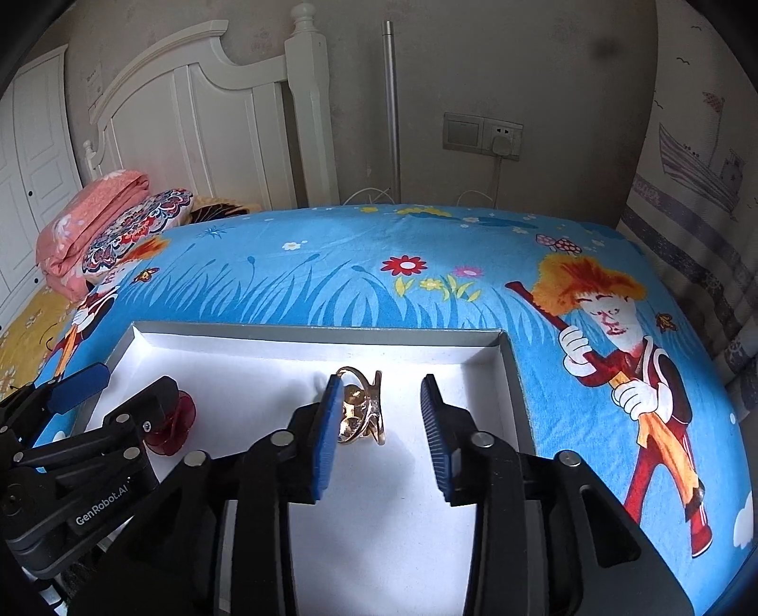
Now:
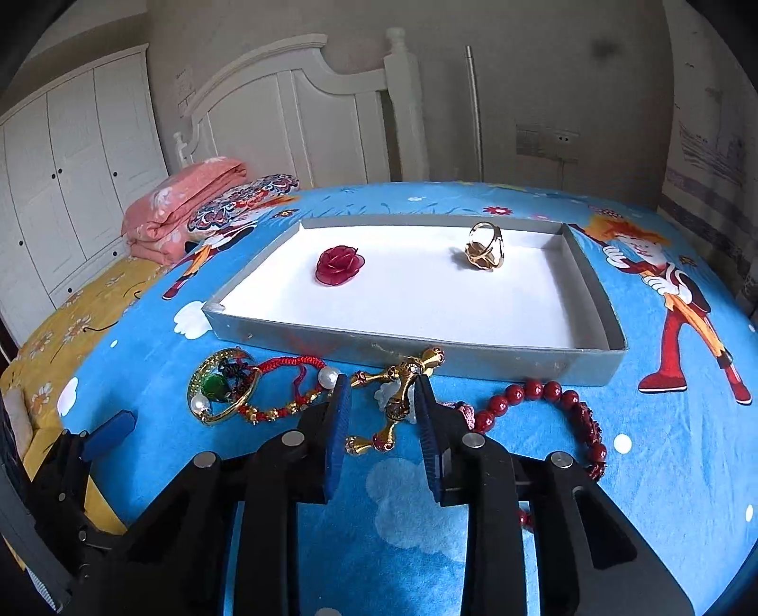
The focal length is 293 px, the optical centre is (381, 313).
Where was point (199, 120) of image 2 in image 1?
[104, 127]
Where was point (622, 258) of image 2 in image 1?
[586, 353]
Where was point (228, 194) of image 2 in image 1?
[121, 220]
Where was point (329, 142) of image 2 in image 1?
[226, 146]
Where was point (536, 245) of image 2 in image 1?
[456, 361]
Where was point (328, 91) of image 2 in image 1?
[224, 86]
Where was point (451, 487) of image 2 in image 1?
on the gripper
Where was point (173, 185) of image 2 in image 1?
[72, 211]
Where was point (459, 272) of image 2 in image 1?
hidden
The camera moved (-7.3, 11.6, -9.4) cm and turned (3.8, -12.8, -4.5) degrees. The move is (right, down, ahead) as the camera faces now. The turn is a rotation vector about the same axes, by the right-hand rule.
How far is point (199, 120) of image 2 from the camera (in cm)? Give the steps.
In image 1: (104, 127)
Lens distortion: too large to triangulate
Estimated depth ≈ 105.3 cm
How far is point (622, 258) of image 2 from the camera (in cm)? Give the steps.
In image 1: (586, 353)
Lens distortion: too large to triangulate
Estimated depth ≈ 23.6 cm
